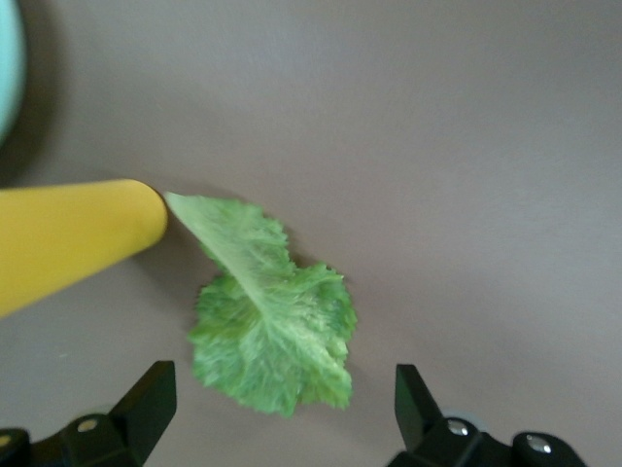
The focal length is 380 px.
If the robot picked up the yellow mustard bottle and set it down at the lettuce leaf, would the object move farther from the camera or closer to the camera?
farther
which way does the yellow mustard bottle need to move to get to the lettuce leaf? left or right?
right
